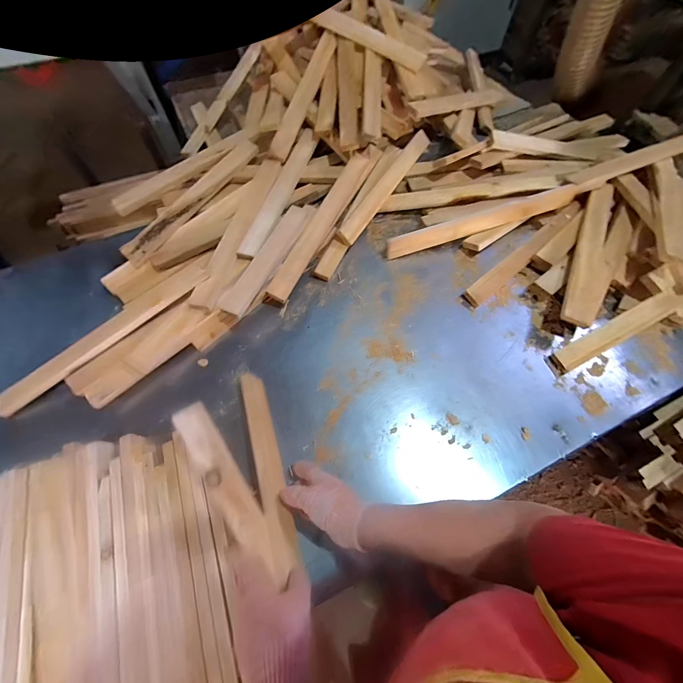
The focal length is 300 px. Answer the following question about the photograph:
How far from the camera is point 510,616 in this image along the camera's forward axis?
21.6cm

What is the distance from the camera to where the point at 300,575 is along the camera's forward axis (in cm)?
42.3

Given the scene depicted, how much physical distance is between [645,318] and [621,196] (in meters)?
0.405

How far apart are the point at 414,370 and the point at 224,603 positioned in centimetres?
52.4

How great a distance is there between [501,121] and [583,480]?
149.9 centimetres

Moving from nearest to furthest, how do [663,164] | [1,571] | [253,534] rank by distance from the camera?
[253,534] < [1,571] < [663,164]

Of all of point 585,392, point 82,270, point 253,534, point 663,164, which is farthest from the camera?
point 663,164

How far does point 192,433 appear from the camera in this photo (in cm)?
42.0

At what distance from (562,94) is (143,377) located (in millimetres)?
1914

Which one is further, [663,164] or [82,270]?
[663,164]

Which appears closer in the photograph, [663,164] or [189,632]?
[189,632]

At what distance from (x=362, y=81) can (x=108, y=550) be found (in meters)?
1.332

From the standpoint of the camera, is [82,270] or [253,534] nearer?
[253,534]

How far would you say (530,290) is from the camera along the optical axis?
77.6 centimetres

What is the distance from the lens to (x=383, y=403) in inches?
24.94

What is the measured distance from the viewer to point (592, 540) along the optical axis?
0.793 ft

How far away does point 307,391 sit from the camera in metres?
0.647

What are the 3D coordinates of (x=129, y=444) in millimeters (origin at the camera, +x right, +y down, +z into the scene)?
(-393, 190, 554)

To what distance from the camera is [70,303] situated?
2.420 ft

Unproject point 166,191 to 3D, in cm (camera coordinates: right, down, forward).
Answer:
(-50.7, -43.3, 86.6)

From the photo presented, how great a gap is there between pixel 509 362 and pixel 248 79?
127.2cm

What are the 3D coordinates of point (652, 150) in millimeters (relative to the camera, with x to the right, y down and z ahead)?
(995, -612, 957)

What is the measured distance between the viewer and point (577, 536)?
25.5 centimetres
